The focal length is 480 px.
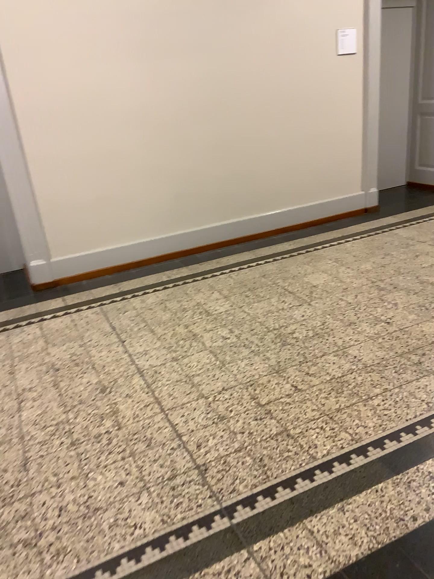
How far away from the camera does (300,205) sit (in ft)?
15.6

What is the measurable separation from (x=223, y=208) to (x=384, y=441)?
9.60 ft

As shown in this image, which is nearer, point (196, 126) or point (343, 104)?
point (196, 126)

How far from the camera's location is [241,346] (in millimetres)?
2705

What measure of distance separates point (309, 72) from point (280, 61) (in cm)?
33

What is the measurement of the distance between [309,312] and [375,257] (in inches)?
42.5

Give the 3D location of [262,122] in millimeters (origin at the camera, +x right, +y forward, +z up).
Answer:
(416, 4328, 1448)

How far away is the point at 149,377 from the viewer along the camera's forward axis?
8.16 ft

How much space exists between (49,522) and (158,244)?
2805 millimetres

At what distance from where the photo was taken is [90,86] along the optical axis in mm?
3627

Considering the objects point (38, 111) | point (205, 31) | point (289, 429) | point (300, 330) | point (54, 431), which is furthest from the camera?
point (205, 31)

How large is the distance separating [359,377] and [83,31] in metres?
3.06

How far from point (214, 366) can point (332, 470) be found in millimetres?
909

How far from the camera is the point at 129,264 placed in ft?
13.6

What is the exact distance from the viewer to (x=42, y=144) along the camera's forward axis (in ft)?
11.9

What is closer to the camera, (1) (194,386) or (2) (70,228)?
(1) (194,386)

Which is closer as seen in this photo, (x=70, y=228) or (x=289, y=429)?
(x=289, y=429)

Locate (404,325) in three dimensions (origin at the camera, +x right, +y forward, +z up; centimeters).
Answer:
(107, 274, -24)

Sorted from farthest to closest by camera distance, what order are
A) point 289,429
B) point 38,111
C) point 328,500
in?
point 38,111 → point 289,429 → point 328,500

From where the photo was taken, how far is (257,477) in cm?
178

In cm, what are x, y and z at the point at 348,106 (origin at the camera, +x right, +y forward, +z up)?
(128, 467, 172)

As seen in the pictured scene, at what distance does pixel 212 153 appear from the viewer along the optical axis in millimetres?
4215

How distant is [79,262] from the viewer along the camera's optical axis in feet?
13.0
